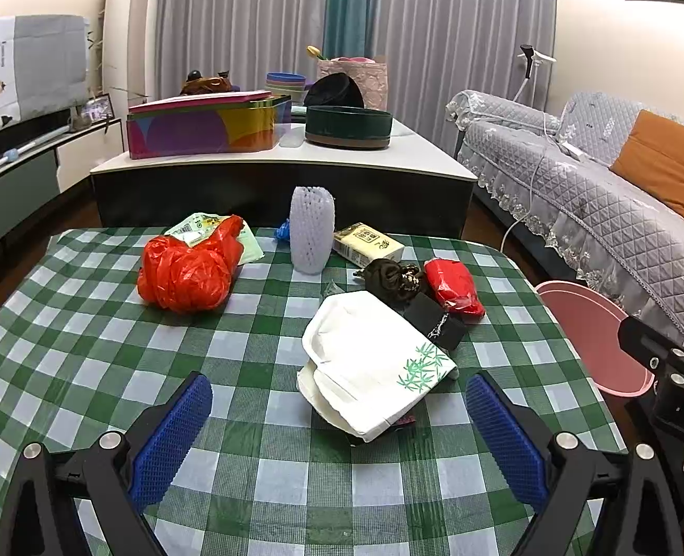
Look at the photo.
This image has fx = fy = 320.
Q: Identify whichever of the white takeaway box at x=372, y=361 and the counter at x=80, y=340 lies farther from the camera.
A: The farther one is the counter.
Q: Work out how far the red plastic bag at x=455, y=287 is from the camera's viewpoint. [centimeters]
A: Its depth is about 29.1 cm.
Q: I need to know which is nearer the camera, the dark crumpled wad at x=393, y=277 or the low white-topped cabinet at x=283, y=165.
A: The dark crumpled wad is nearer the lens.
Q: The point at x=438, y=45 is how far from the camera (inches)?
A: About 68.5 in from the camera.
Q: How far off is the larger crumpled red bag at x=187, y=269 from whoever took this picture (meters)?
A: Roughly 0.257 m from the viewpoint.
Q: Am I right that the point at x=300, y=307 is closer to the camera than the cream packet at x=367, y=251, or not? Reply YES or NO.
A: YES.
